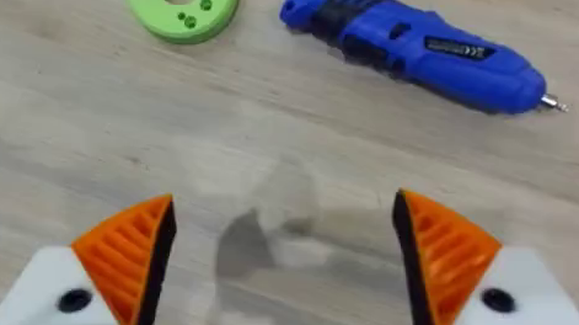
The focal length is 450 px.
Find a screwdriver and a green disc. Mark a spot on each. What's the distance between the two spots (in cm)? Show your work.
Screwdriver: at (392, 37), depth ≈ 33.0 cm
Green disc: at (185, 22), depth ≈ 36.0 cm
Difference across the image ≈ 16.0 cm
Depth difference = 36.0 - 33.0 = 3.0 cm
Straight-line distance = sqrt(difference across the image^2 + depth difference^2) = sqrt(16.0^2 + 3.0^2) = 16.3 cm
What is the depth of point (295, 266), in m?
0.361
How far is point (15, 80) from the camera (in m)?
0.382
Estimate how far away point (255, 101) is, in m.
0.371
